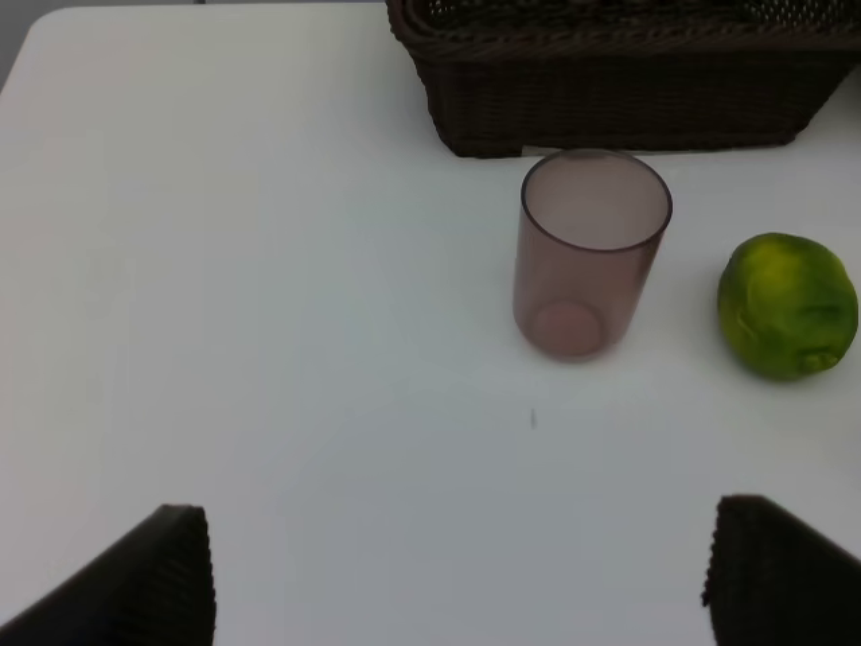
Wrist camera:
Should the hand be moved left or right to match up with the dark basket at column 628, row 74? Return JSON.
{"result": "right"}
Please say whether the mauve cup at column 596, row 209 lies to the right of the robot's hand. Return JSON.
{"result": true}
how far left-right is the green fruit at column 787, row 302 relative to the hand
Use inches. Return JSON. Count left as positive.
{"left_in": -6.6}
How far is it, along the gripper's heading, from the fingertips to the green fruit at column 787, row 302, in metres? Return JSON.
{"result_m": 0.269}
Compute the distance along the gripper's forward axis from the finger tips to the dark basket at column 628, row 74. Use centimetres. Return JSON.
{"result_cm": 38.4}
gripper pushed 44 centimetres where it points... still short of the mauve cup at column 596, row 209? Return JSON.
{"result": false}
